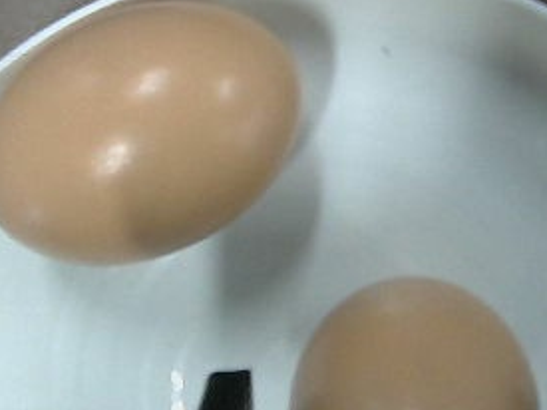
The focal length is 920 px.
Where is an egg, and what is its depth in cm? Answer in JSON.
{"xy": [144, 126], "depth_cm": 15.2}
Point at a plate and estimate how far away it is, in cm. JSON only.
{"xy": [488, 150], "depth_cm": 17.9}
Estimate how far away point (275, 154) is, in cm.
16.3
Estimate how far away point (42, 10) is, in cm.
18.2
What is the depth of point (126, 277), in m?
0.187
